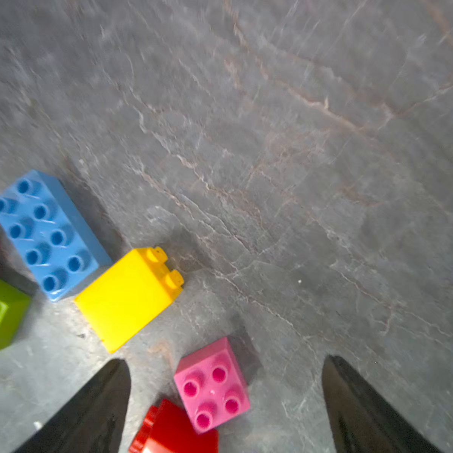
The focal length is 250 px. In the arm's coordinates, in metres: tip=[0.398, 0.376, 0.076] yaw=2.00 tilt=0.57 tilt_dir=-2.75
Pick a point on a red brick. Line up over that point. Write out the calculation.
Red brick: at (175, 431)
Where the gripper would land: (224, 324)
Error right in the image ≈ -0.025 m
Error up in the image ≈ -0.048 m
Image right, in the arm's axes = (cos(yaw), sin(yaw)) = (cos(2.00), sin(2.00)) = (-0.416, 0.909)
Image up, in the arm's axes = (-sin(yaw), cos(yaw)) = (-0.909, -0.416)
Move = error right × image right + error up × image up = -0.025 × (-0.416, 0.909) + (-0.048) × (-0.909, -0.416) = (0.054, -0.003) m
Goal = tip + move = (0.398, 0.376) + (0.054, -0.003) = (0.452, 0.373) m
Distance to move = √(0.054² + (-0.003)²) = 0.054 m
Lined up to begin with (within 0.02 m)? 0.054 ≥ 0.02, so no
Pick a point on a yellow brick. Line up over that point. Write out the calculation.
Yellow brick: at (127, 297)
Where the gripper would land: (224, 324)
Error right in the image ≈ -0.048 m
Error up in the image ≈ 0.020 m
Image right, in the arm's axes = (cos(yaw), sin(yaw)) = (cos(2.00), sin(2.00)) = (-0.416, 0.909)
Image up, in the arm's axes = (-sin(yaw), cos(yaw)) = (-0.909, -0.416)
Move = error right × image right + error up × image up = -0.048 × (-0.416, 0.909) + 0.020 × (-0.909, -0.416) = (0.002, -0.052) m
Goal = tip + move = (0.398, 0.376) + (0.002, -0.052) = (0.400, 0.324) m
Distance to move = √(0.002² + (-0.052)²) = 0.052 m
Lined up to begin with (within 0.02 m)? 0.052 ≥ 0.02, so no
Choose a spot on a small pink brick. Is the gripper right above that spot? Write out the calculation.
Small pink brick: at (212, 386)
Where the gripper would land: (224, 324)
Error right in the image ≈ -0.006 m
Error up in the image ≈ -0.026 m
Image right, in the arm's axes = (cos(yaw), sin(yaw)) = (cos(2.00), sin(2.00)) = (-0.416, 0.909)
Image up, in the arm's axes = (-sin(yaw), cos(yaw)) = (-0.909, -0.416)
Move = error right × image right + error up × image up = -0.006 × (-0.416, 0.909) + (-0.026) × (-0.909, -0.416) = (0.026, 0.005) m
Goal = tip + move = (0.398, 0.376) + (0.026, 0.005) = (0.424, 0.381) m
Distance to move = √(0.026² + 0.005²) = 0.026 m
Lined up (within 0.02 m)? 0.026 ≥ 0.02, so no
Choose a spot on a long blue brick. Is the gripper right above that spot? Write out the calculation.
Long blue brick: at (47, 234)
Where the gripper would land: (224, 324)
Error right in the image ≈ -0.097 m
Error up in the image ≈ 0.049 m
Image right, in the arm's axes = (cos(yaw), sin(yaw)) = (cos(2.00), sin(2.00)) = (-0.416, 0.909)
Image up, in the arm's axes = (-sin(yaw), cos(yaw)) = (-0.909, -0.416)
Move = error right × image right + error up × image up = -0.097 × (-0.416, 0.909) + 0.049 × (-0.909, -0.416) = (-0.004, -0.109) m
Goal = tip + move = (0.398, 0.376) + (-0.004, -0.109) = (0.394, 0.267) m
Distance to move = √((-0.004)² + (-0.109)²) = 0.109 m
Lined up (within 0.02 m)? 0.109 ≥ 0.02, so no
